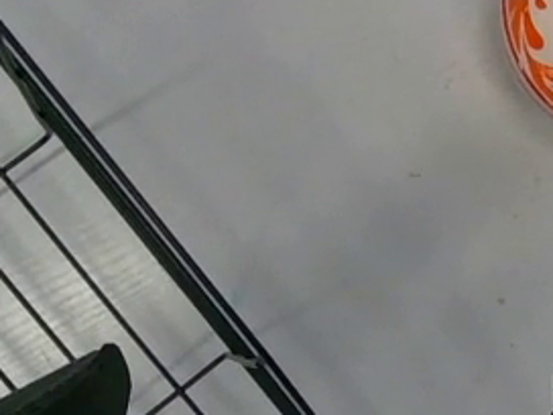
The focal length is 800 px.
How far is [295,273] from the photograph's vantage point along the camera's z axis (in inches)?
14.81

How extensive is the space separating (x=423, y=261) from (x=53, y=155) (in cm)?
17.7

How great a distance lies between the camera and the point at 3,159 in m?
0.369

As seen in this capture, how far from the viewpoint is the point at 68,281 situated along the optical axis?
366 mm

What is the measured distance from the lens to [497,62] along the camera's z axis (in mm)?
396

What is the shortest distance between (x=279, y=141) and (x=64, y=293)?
120 millimetres

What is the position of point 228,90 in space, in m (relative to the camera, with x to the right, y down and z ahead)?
(-0.021, -0.054, 0.381)

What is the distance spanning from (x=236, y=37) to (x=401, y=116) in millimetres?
86

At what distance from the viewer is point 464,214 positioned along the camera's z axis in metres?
0.387

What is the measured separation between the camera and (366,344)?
0.376m

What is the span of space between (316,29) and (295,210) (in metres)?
0.087

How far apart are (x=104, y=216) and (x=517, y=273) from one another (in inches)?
7.85

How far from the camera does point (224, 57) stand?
15.06 inches

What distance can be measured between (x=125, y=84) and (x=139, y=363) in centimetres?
12.6

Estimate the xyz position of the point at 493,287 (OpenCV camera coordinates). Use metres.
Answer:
(0.108, 0.040, 0.385)

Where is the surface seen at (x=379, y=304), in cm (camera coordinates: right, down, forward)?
(5.0, 4.7, 37.9)

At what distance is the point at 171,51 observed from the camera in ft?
1.249

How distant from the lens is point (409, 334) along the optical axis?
37.9 centimetres
